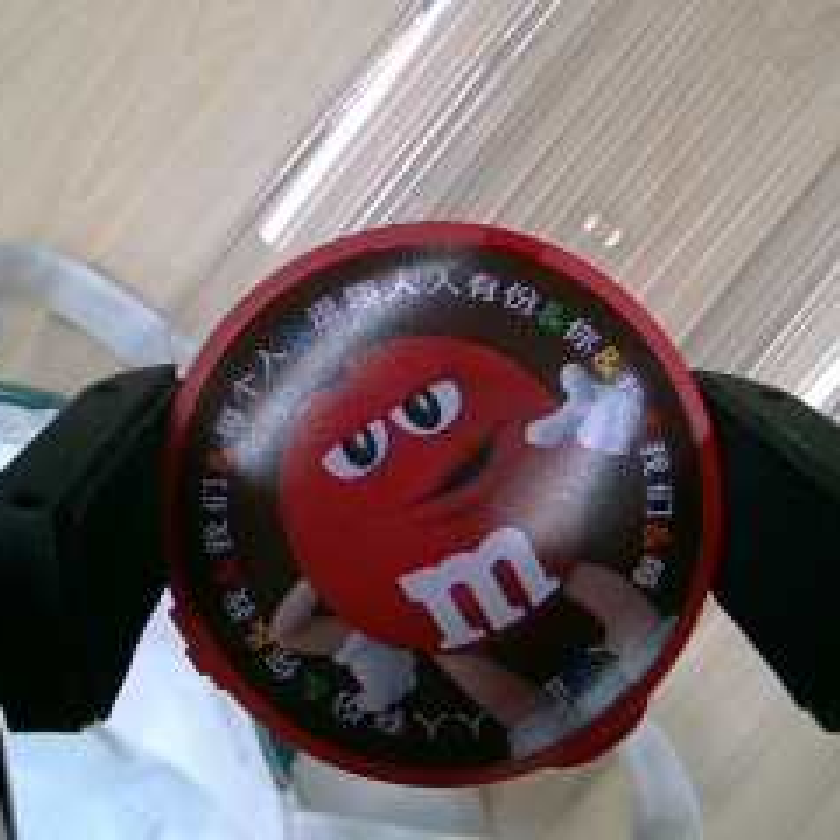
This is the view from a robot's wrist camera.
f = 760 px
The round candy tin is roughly 0.065 m across.
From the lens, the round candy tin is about 0.088 m away.
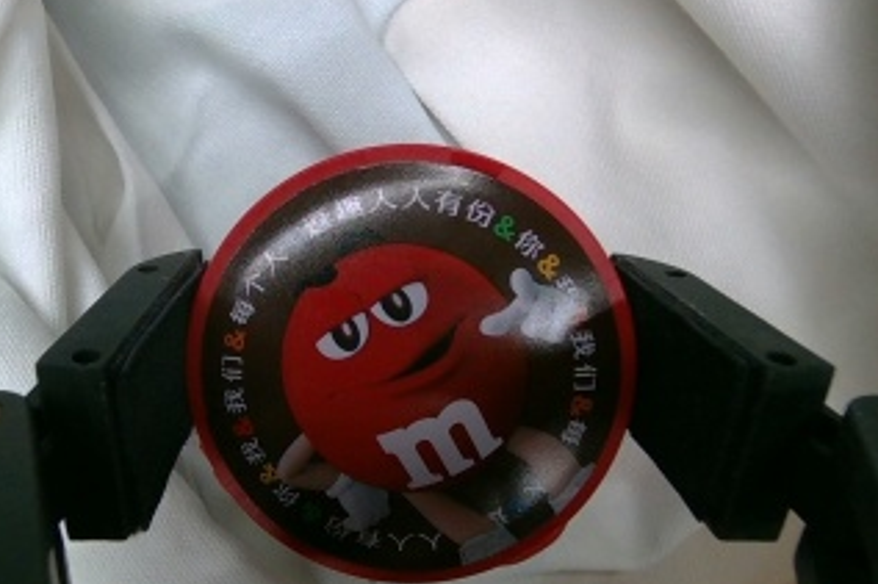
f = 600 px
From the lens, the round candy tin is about 0.086 m away.
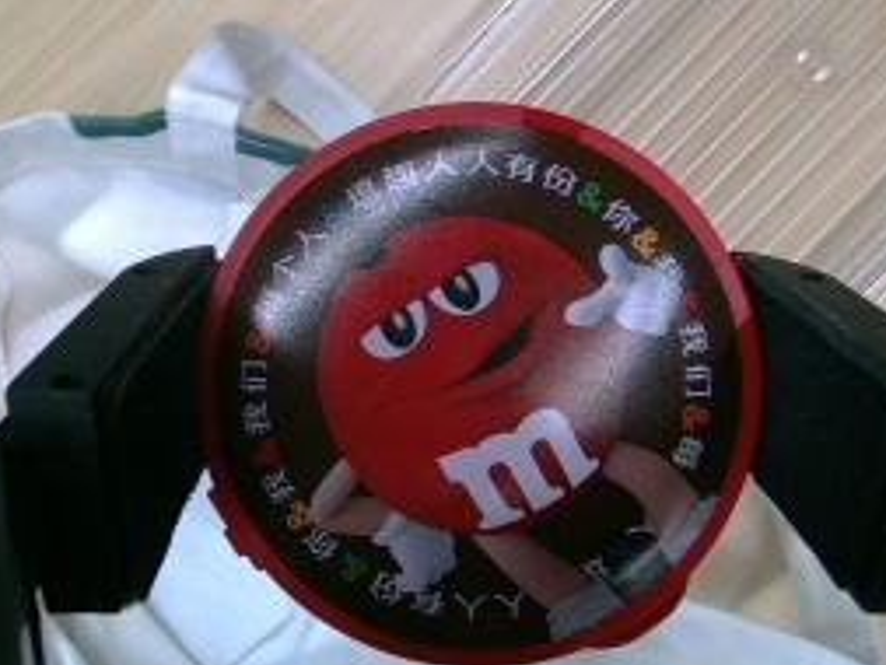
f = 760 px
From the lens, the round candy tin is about 0.089 m away.
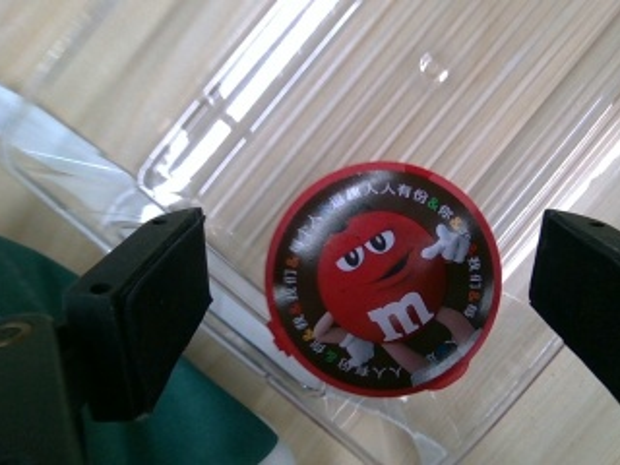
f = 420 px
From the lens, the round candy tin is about 0.095 m away.
